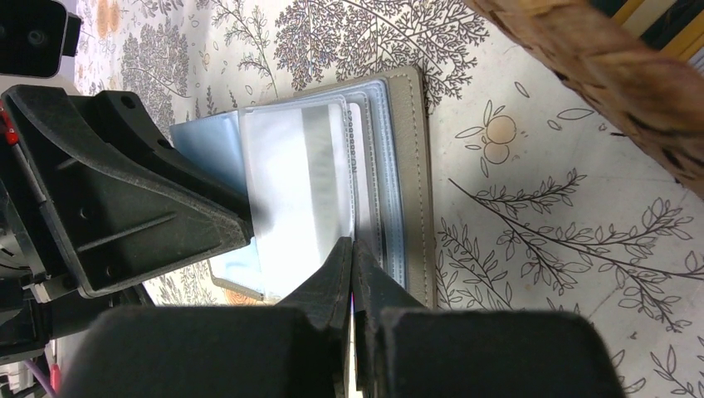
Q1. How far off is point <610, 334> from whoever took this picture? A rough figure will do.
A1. Roughly 10cm.

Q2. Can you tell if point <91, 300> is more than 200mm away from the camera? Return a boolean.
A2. True

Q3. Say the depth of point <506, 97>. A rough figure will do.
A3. Roughly 12cm.

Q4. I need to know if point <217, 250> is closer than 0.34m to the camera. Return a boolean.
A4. True

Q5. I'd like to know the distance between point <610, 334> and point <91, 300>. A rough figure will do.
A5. Roughly 45cm.

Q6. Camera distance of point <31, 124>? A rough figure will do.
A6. Roughly 16cm.

